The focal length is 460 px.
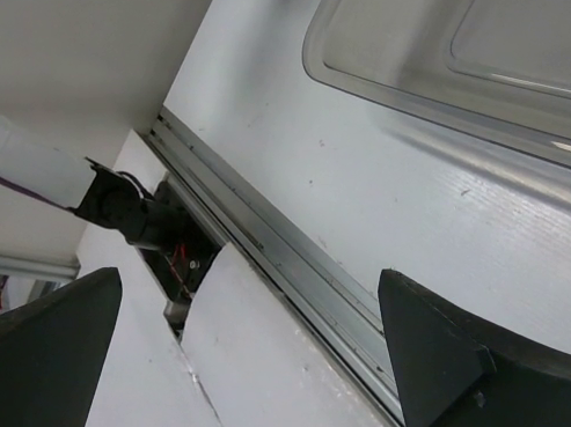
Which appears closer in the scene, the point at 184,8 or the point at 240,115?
the point at 240,115

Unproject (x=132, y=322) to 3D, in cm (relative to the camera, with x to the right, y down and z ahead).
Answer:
(-22.4, 16.0, 65.4)

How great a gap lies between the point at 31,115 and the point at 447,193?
2.175 feet

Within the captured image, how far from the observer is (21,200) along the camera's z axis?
74.9 centimetres

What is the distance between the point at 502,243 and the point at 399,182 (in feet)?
0.329

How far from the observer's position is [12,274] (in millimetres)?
769

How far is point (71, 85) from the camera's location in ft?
2.384

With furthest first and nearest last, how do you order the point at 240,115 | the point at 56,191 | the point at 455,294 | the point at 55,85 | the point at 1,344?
1. the point at 55,85
2. the point at 240,115
3. the point at 56,191
4. the point at 455,294
5. the point at 1,344

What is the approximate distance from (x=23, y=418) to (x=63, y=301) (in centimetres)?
2.8

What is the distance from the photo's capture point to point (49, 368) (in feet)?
0.323

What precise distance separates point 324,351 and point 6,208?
0.624 m

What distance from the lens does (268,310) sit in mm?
448

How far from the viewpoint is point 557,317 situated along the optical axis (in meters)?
0.280

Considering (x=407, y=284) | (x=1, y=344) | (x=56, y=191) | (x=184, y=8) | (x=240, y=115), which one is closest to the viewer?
(x=1, y=344)

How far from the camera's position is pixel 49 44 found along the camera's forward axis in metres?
0.684

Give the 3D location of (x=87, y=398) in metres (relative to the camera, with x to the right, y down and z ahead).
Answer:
(-0.054, 0.051, 0.120)

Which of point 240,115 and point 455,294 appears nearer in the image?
point 455,294

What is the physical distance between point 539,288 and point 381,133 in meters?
0.185

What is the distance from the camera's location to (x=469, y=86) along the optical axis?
0.361m

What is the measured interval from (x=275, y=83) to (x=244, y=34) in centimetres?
12.7

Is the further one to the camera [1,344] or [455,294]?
[455,294]

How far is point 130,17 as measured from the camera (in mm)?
726

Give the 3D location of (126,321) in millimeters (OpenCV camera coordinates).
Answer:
(-238, 161, 667)
